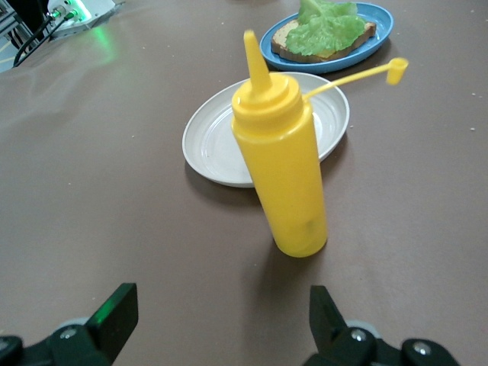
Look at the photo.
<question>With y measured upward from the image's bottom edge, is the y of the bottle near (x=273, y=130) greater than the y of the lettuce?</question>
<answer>no</answer>
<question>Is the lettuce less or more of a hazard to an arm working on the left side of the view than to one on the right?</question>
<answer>less</answer>
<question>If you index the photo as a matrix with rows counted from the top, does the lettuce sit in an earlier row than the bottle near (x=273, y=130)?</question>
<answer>yes</answer>
